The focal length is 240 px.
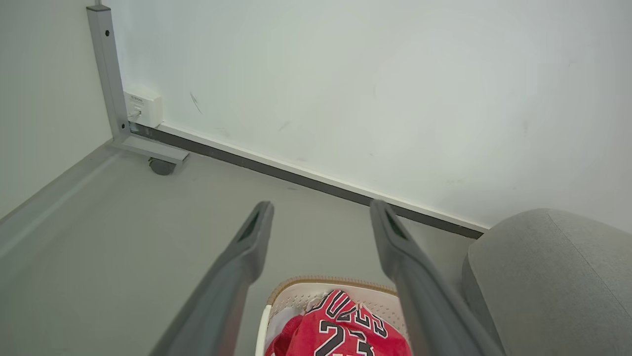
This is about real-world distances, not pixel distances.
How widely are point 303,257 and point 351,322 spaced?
10.26 inches

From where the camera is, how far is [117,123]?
593 millimetres

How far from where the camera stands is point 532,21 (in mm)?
498

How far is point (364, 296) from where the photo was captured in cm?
46.2

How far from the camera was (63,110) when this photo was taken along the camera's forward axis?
1.494 feet

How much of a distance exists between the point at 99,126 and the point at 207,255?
0.404 meters

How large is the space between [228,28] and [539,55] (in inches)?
29.14

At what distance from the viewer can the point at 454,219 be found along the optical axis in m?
0.861

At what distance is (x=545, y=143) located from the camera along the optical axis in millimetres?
660

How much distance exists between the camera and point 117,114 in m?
0.583

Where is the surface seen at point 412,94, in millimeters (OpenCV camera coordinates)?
(251, -248, 622)

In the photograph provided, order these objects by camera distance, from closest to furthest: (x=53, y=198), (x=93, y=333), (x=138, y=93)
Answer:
(x=93, y=333), (x=53, y=198), (x=138, y=93)

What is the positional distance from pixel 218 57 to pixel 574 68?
0.879 m

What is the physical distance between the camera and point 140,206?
0.594 meters

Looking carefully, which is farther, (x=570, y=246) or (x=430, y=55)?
(x=430, y=55)

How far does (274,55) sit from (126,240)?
0.554 metres

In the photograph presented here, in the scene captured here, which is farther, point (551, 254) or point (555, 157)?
point (555, 157)

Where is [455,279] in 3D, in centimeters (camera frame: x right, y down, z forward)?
(42.3, 27.4, 72.2)

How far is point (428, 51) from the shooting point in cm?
55.8

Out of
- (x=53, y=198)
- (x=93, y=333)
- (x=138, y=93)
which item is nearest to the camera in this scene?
(x=93, y=333)

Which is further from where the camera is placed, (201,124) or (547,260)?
(201,124)

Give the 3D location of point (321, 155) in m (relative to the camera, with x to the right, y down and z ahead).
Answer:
(0.018, -0.108, 0.760)

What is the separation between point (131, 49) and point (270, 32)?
386 millimetres
